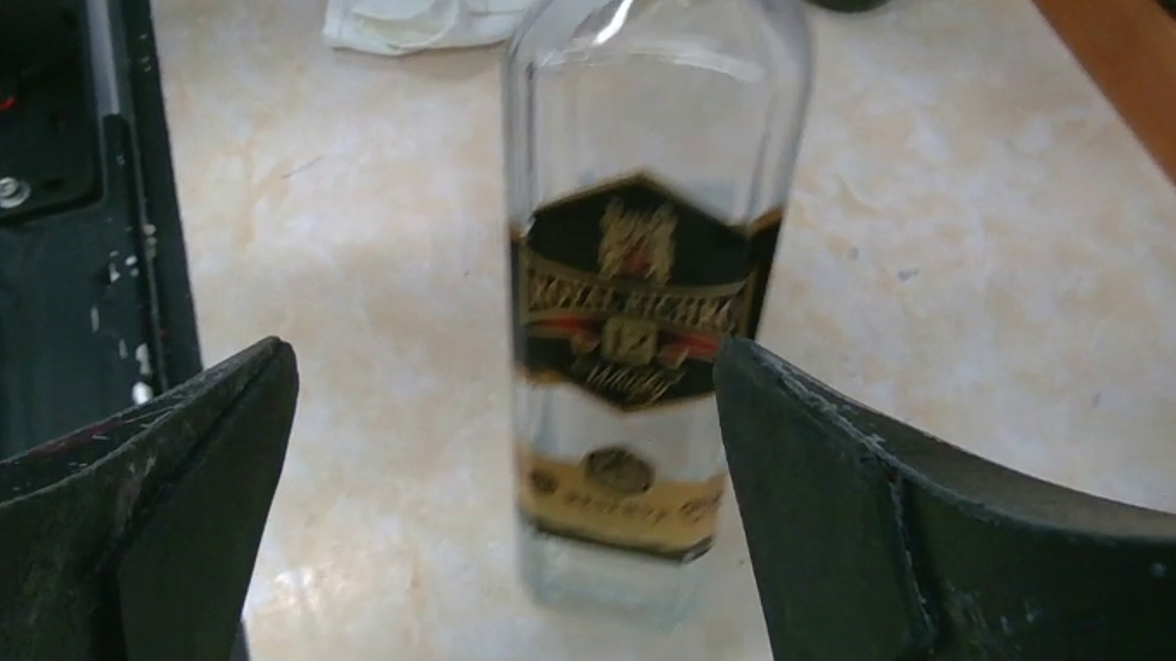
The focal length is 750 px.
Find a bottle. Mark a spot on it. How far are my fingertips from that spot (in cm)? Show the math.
Where the fingertips would meet: pixel (506, 354), depth ~ 14.9 cm
Bottle: pixel (661, 45), depth ~ 15.2 cm
Ahead = object depth - fingertip depth = 15.2 - 14.9 = 0.3 cm
Right of the fingertips ~ 3.1 cm
Down from the fingertips ~ -6.2 cm
Straight-line distance = sqrt(ahead**2 + right**2 + down**2) = sqrt(0.3**2 + 3.1**2 + (-6.2)**2) = 6.9 cm
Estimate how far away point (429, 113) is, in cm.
37.1
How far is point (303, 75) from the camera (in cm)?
38.0
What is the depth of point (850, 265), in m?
0.341
